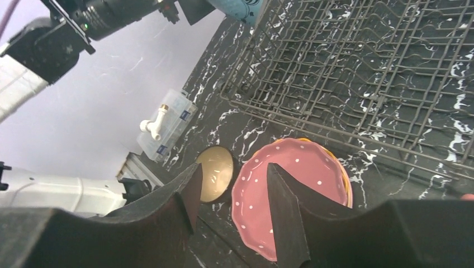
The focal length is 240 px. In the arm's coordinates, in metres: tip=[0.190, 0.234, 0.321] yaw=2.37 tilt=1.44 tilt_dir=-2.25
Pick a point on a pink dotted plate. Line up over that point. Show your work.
Pink dotted plate: pixel (302, 157)
Spot straight below the gripper: (352, 232)
Gap right in the image ≈ -0.042 m
Gap up in the image ≈ 0.119 m
Image right, in the arm's axes = (cos(yaw), sin(yaw)) = (cos(2.37), sin(2.37)) = (-0.717, 0.697)
Image up, in the arm's axes = (-sin(yaw), cos(yaw)) = (-0.697, -0.717)
Move = gap right · image right + gap up · image up = -0.042 · (-0.717, 0.697) + 0.119 · (-0.697, -0.717) = (-0.053, -0.115) m
New position = tip + move = (0.190, 0.234) + (-0.053, -0.115) = (0.137, 0.119) m
Length of the move = √((-0.053)² + (-0.115)²) = 0.127 m
Lined up before moving (within 0.02 m)? 0.127 ≥ 0.02, so no
